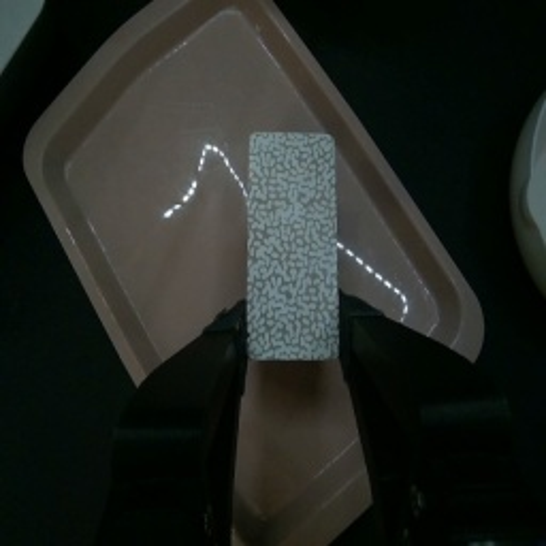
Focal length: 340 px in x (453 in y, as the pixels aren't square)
(1) How distant is pixel column 35, row 274 from the pink tray at column 129, row 193 (centimeters)? No need to be exact. It may not be in the frame, in which case answer "null".
Solution: 6 centimeters
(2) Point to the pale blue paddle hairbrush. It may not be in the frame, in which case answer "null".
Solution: null
